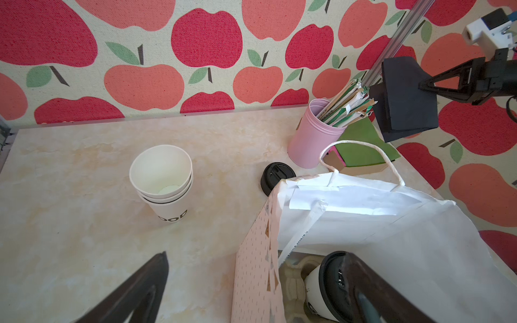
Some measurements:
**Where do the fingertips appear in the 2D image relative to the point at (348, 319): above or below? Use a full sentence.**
In the 2D image, the fingertips are above the point at (348, 319).

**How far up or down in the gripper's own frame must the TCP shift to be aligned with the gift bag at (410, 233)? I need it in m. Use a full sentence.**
The up/down move of the end effector in its own frame that lines it up with the gift bag at (410, 233) is 0.106 meters down.

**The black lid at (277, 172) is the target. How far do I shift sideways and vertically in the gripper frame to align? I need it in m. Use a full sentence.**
Aligning the claw with the black lid at (277, 172) in the gripper's own frame takes 0.063 meters to the right and 0.146 meters down.

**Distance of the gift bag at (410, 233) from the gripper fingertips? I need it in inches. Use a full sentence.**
Distance from the claw tips to the gift bag at (410, 233) is estimated at 10.2 inches.

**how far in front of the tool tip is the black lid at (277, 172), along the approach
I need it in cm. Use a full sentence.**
To be level with the black lid at (277, 172), the gripper must still advance 32.9 centimeters.

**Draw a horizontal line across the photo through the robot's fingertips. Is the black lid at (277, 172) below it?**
No.

